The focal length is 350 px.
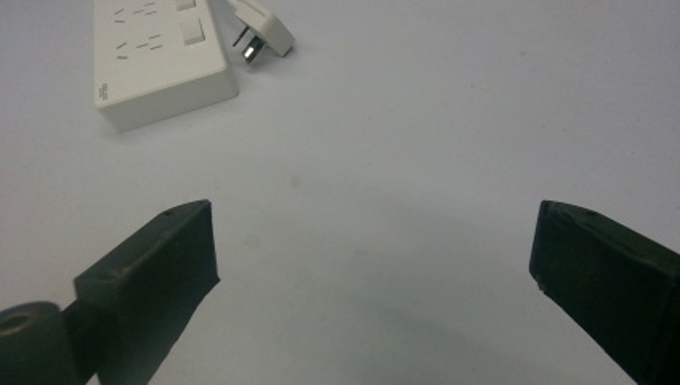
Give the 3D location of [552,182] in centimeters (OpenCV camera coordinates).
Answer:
(11.9, -0.5, 19.4)

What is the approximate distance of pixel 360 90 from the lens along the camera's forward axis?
23.8cm

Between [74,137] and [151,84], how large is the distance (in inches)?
2.77

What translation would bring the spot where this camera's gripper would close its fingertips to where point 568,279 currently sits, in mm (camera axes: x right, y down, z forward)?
(44, 14, -32)

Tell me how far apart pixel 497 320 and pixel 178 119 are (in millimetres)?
226

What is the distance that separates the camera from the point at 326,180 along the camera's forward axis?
0.20m

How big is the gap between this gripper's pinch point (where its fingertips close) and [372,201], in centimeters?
8.4

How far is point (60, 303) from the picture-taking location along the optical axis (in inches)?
7.01

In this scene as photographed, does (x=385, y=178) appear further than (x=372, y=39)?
No

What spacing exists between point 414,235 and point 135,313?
0.14m

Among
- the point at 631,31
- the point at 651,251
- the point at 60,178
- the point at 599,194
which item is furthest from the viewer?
the point at 631,31

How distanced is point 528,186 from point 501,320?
0.251ft

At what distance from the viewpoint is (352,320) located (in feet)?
0.54

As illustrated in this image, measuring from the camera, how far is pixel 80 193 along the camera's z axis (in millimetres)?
212

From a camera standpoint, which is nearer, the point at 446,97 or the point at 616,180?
the point at 616,180

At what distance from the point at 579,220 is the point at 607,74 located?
0.21 meters

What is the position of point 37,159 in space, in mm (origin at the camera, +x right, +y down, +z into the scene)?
(-199, -21, 228)

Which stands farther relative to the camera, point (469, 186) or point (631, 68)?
point (631, 68)

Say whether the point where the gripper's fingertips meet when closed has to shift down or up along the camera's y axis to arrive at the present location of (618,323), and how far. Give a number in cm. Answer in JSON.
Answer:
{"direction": "down", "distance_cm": 2.0}

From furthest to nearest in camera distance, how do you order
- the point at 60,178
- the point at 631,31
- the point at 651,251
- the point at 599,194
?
the point at 631,31
the point at 60,178
the point at 599,194
the point at 651,251

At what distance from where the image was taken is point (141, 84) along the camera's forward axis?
22.2 centimetres

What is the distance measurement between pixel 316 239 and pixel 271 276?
0.098 feet

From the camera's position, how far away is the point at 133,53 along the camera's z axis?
23.9 cm

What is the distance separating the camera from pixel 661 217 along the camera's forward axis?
0.18 meters

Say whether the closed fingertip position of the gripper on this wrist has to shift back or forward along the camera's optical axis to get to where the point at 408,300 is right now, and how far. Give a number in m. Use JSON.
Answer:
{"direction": "forward", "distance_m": 0.055}

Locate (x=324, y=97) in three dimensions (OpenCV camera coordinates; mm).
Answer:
(-10, -65, 238)

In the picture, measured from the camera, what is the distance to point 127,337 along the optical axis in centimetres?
6.1
